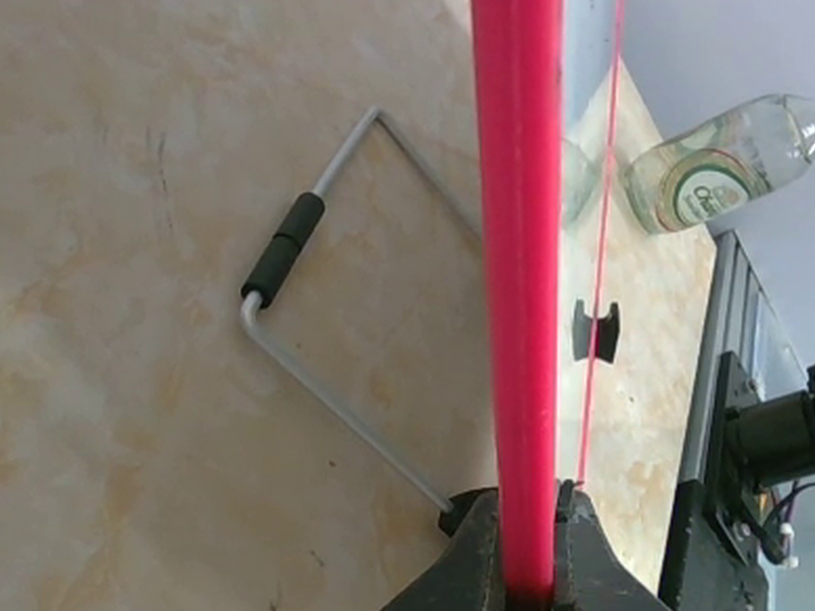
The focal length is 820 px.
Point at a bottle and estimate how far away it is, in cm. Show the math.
Pixel: (759, 145)
Opposite edges: (727, 111), (766, 192)
Apparent span = sqrt((766 - 727)**2 + (192 - 111)**2) = 90 px
True span ~ 6.4 cm
Distance from the camera = focal length * true span / apparent span = 820 * 6.4 / 90 = 58.3 cm
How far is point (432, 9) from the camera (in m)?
0.42
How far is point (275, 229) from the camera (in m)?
0.28
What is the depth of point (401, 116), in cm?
36.7
